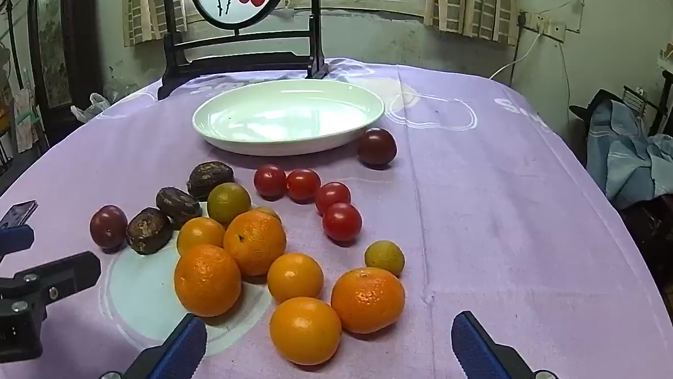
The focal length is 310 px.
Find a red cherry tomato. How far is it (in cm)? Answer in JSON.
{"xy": [341, 219], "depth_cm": 22.6}
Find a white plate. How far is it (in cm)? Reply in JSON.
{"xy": [280, 115], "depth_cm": 41.6}
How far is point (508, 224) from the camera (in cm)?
24.5
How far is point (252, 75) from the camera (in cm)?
60.0
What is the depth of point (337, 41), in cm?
104.7
